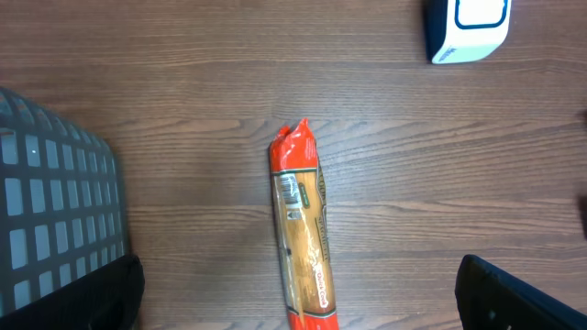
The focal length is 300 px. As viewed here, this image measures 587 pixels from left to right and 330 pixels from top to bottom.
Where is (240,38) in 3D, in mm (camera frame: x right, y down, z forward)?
(-82, -188, 440)

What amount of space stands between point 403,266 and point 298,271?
16.2cm

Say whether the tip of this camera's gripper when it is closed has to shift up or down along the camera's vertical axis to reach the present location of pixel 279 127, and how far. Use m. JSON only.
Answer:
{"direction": "up", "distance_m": 0.089}

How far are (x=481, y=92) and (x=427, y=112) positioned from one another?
96mm

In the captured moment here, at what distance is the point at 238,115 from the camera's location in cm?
43.2

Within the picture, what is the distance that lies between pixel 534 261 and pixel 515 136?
194 mm

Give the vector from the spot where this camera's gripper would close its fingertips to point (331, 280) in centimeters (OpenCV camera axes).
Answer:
(4.8, 11.7, 29.7)

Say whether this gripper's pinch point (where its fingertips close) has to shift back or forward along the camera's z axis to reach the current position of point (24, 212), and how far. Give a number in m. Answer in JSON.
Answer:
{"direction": "forward", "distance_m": 0.112}

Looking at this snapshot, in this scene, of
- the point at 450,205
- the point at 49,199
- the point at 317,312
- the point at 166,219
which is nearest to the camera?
the point at 49,199

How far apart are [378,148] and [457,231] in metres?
0.17

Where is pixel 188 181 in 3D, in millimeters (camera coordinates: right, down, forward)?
(-152, 21, 420)

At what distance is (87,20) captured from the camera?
0.43 m

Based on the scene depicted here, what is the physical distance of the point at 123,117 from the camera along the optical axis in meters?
0.42

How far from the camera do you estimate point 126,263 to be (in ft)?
0.28

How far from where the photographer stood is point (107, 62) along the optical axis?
0.42 m

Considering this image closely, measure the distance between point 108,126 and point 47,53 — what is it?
137 mm

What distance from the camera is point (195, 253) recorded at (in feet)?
1.36

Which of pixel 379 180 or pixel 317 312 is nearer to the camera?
pixel 317 312

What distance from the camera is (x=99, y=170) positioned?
0.33 meters

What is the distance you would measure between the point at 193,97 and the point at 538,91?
0.53 metres

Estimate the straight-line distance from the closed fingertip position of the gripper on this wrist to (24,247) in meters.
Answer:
0.22

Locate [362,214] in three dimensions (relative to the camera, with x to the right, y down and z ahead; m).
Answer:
(0.097, 0.070, 0.434)

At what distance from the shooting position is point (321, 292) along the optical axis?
37.8 centimetres

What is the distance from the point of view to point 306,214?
0.38 m

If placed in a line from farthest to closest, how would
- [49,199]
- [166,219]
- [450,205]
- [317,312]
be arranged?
[450,205], [166,219], [317,312], [49,199]

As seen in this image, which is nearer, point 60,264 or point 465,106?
point 60,264
